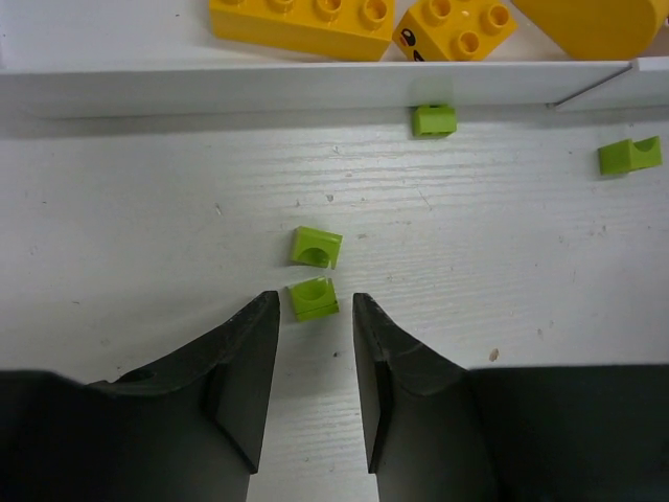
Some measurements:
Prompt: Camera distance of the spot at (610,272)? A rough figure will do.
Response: 189mm

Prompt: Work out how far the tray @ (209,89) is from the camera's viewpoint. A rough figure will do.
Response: 131mm

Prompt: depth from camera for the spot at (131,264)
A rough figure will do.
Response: 150mm

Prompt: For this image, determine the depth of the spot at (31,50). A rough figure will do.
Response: 141mm

